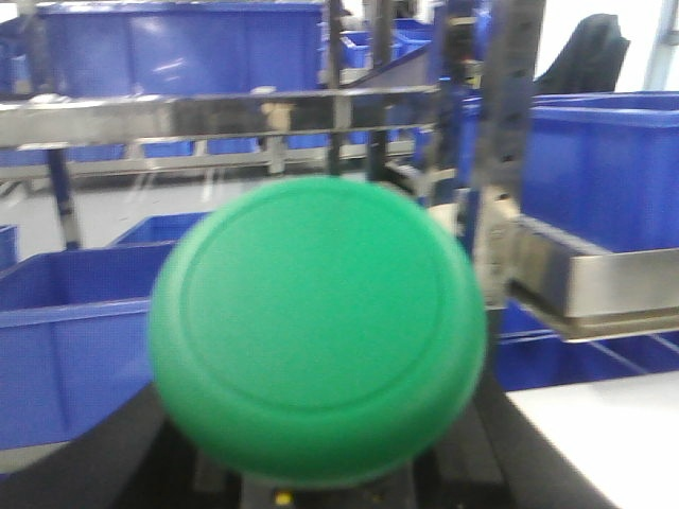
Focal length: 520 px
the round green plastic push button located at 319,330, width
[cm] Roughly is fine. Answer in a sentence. For the round green plastic push button located at 319,330, the width is 5 cm.
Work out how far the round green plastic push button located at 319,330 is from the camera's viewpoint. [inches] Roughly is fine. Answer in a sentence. From the viewpoint of this photo, the round green plastic push button located at 319,330 is 3 in away.
